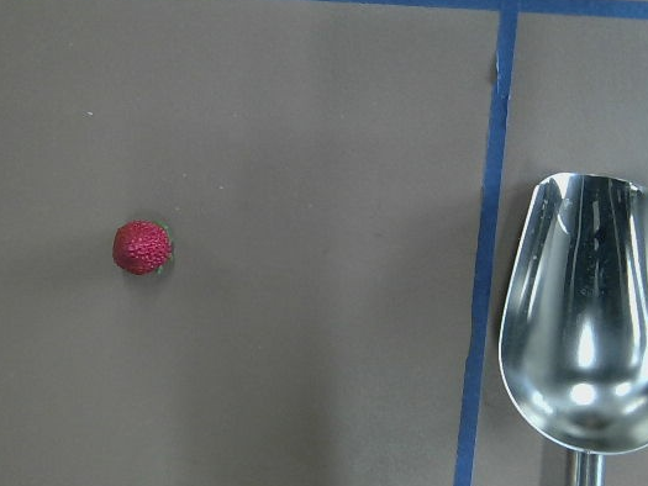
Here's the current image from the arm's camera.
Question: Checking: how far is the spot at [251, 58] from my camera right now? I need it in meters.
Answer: 0.337

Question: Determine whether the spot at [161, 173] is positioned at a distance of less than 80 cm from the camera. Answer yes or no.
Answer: yes

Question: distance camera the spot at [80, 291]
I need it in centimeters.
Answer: 34.8

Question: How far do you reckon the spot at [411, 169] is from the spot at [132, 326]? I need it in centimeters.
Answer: 19.1

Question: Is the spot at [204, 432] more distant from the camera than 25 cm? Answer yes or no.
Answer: yes

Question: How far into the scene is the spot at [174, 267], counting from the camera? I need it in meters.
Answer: 0.343

